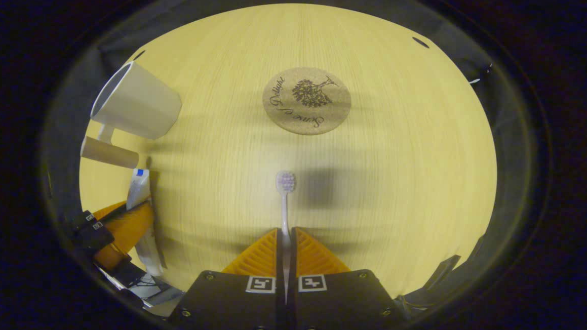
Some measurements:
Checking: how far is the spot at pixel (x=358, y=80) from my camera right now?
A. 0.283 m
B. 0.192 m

B.

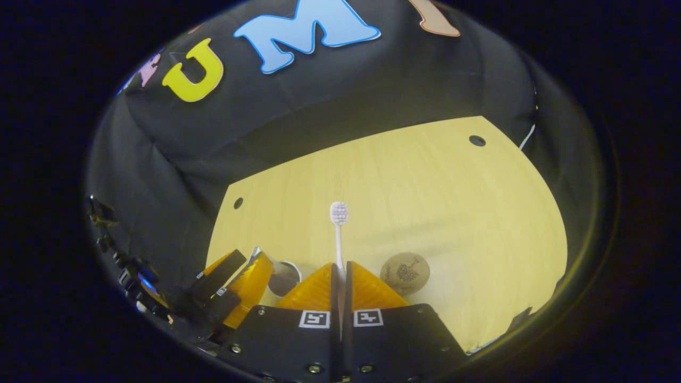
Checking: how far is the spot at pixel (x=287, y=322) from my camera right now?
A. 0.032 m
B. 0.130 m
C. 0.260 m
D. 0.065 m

D.

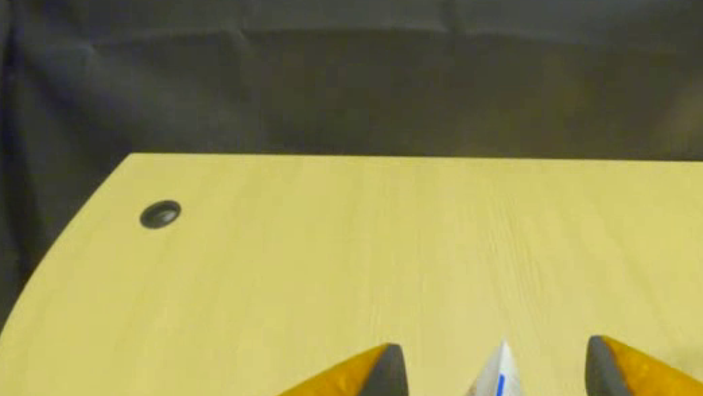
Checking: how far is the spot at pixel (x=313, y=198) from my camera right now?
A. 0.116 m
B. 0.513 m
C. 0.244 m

B.

